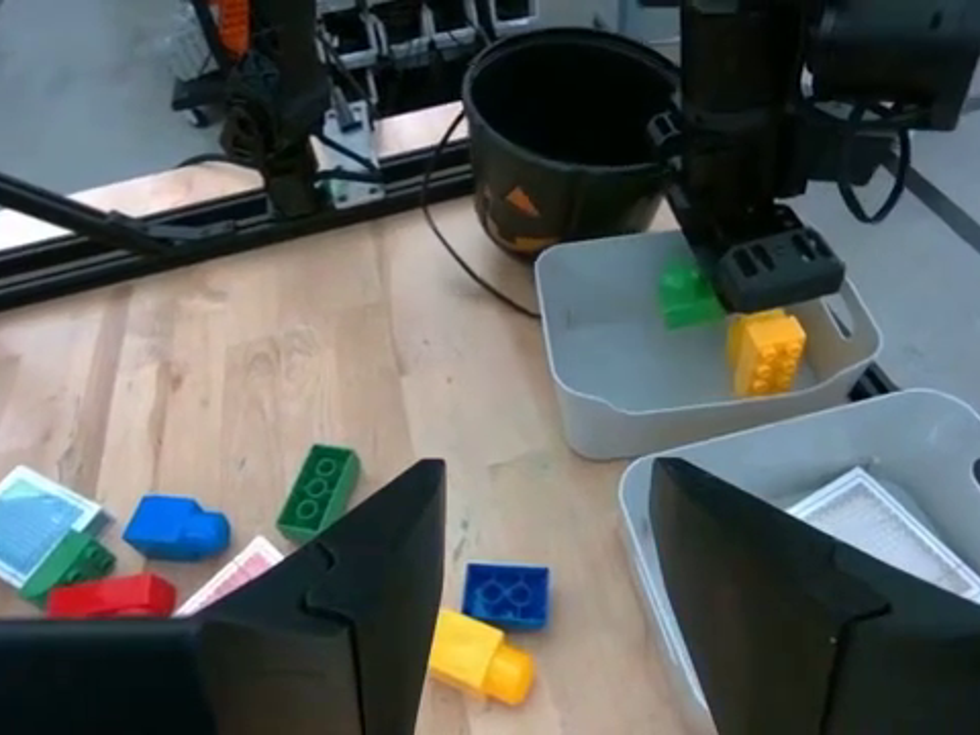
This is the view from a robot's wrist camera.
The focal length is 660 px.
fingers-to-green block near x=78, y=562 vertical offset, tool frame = down by 201 millimetres
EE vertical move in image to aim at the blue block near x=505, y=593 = down
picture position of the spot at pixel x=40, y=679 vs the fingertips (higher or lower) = lower
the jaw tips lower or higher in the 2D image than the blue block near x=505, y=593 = higher
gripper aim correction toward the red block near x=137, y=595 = left by 216 millimetres, down by 205 millimetres
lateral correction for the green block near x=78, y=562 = left by 265 millimetres
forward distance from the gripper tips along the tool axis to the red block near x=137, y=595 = 221 millimetres
